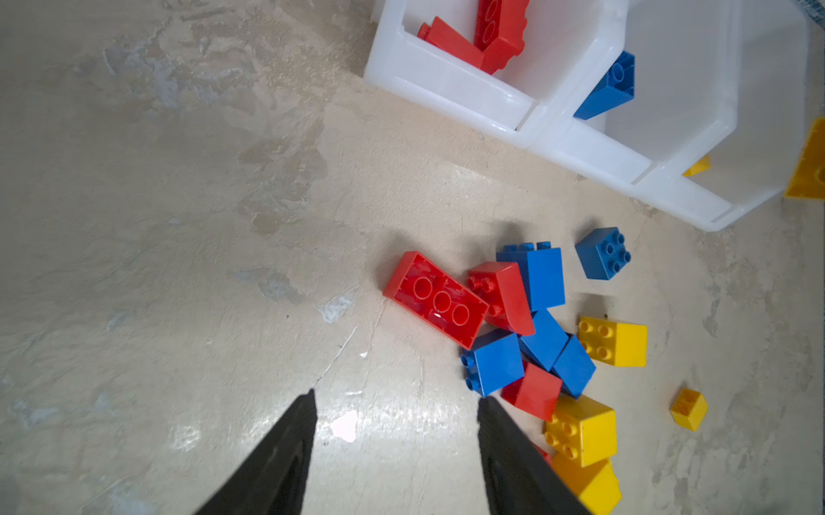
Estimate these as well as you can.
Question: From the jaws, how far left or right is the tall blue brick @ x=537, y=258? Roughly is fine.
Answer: 10 centimetres to the right

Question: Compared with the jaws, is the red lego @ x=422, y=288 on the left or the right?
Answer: right

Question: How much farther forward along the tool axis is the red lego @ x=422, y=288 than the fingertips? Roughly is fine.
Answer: 9 centimetres

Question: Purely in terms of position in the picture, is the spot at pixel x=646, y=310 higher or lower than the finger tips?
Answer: higher

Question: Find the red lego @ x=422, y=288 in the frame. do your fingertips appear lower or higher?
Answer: lower

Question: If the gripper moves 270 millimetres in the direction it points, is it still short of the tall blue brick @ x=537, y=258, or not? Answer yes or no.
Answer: no

